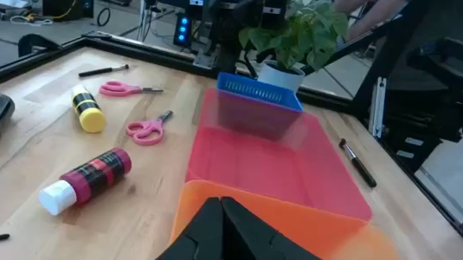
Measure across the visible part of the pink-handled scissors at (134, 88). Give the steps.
Actual size: about 11.7 cm
Opposite edges: (99, 88), (158, 88)
Size in the image = 158 - 99 = 59 px
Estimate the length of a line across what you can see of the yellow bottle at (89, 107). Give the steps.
Actual size: about 2.9 cm
Opposite edges: (77, 114), (97, 104)
Size in the image = sqrt((97 - 77)^2 + (114 - 104)^2) = 22 px
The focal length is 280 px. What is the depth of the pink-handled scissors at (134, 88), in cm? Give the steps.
Distance = focal length * actual size / size in the image = 280 * 11.7 / 59 = 55.5 cm
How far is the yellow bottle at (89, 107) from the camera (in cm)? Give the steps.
Distance = focal length * actual size / size in the image = 280 * 2.9 / 22 = 36.9 cm
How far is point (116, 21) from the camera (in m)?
4.930
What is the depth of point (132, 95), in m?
0.528
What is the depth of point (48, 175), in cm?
30.8
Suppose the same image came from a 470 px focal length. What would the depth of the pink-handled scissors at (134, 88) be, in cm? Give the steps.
Distance = focal length * actual size / size in the image = 470 * 11.7 / 59 = 93.2 cm
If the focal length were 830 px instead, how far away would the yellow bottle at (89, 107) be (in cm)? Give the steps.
Distance = focal length * actual size / size in the image = 830 * 2.9 / 22 = 109.4 cm
